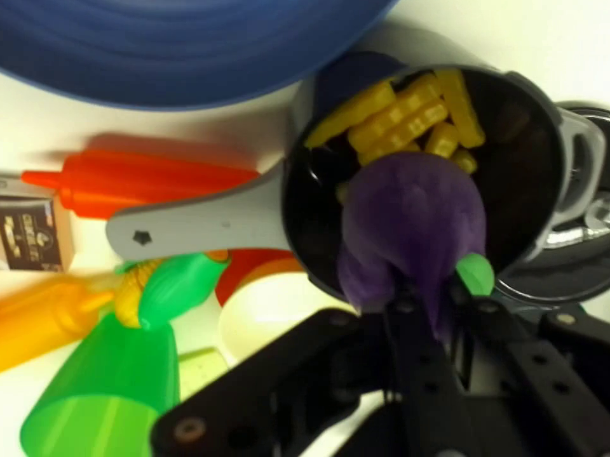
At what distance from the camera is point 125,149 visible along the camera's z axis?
0.25 meters

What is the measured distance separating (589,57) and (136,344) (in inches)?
11.61

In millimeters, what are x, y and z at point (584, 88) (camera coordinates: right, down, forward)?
(156, -78, 253)

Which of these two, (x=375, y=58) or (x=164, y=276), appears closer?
(x=375, y=58)

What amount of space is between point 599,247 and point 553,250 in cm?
2.9

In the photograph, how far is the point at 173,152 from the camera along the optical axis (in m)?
0.26

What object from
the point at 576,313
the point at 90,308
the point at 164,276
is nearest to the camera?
the point at 576,313

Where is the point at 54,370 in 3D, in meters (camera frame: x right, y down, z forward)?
(-0.173, 0.099, 0.334)

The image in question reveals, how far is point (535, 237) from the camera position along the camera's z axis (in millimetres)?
203

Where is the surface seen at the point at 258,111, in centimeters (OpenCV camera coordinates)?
(-2.4, -6.1, 24.6)

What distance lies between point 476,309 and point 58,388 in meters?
0.21

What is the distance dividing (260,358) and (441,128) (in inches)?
6.73

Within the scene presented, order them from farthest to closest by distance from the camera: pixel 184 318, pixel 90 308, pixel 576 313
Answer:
pixel 184 318
pixel 90 308
pixel 576 313

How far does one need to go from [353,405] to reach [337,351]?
0.02 metres

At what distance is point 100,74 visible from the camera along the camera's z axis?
209mm

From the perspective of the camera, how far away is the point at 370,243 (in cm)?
16.1

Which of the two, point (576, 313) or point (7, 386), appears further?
point (7, 386)

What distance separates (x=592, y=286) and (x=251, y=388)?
27.2 centimetres

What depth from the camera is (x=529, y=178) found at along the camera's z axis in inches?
8.22

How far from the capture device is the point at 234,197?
19.0 centimetres

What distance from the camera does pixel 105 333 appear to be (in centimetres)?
27.3

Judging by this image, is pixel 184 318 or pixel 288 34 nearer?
pixel 288 34

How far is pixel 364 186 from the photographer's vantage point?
17.0cm
